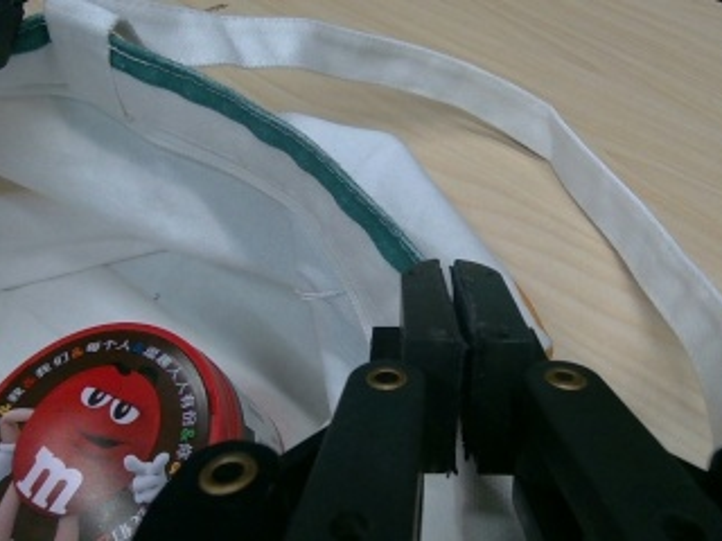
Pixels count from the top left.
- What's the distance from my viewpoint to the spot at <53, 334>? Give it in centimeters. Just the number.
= 22.3
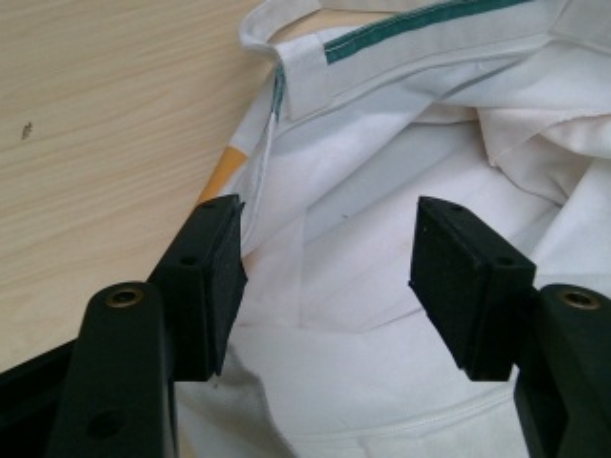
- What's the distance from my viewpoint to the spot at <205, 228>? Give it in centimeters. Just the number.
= 9.5
